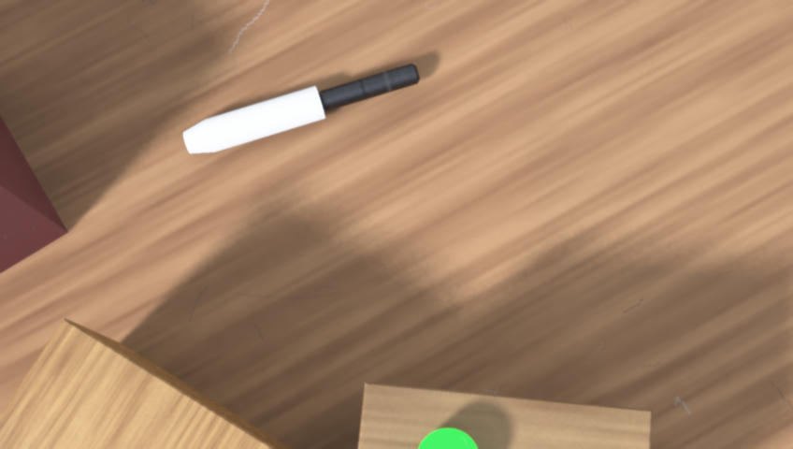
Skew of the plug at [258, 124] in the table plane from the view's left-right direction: 17 deg
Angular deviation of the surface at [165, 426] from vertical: 90 deg
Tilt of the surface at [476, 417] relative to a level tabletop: 0 deg
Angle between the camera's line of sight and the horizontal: 78 deg
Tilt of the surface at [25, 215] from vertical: 0 deg
